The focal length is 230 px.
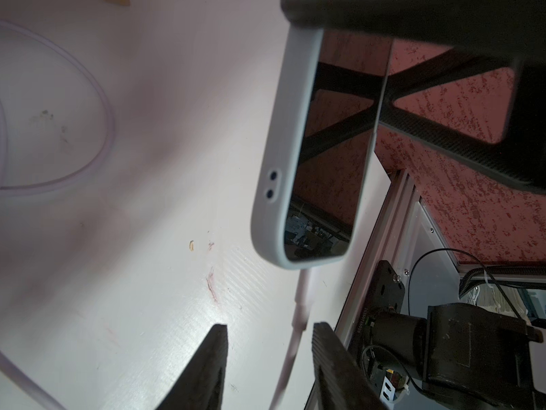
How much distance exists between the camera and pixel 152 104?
198 mm

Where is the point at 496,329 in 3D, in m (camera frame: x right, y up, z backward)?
(0.201, -0.105, -0.210)

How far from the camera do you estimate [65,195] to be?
15.4 cm

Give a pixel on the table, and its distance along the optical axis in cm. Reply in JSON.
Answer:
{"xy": [158, 284], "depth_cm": 17.8}

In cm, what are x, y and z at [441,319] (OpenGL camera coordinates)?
(16.6, -10.6, -22.9)

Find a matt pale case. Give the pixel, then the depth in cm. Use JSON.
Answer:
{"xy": [274, 160], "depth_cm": 6.1}

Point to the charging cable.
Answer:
[301, 312]

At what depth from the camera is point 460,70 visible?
108 millimetres

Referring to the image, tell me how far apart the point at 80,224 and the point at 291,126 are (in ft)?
0.56

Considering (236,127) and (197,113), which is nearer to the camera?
(197,113)

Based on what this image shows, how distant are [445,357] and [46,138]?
0.36 metres

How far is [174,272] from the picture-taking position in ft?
0.61

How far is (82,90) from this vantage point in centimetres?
17.0

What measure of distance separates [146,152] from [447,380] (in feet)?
1.04

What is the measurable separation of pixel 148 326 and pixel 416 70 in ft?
0.75

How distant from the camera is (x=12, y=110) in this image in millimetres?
146

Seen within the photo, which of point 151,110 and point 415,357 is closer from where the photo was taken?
point 151,110

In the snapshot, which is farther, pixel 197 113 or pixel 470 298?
pixel 470 298

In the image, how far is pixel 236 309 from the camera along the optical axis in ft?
0.69

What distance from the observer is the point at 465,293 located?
52.9 cm
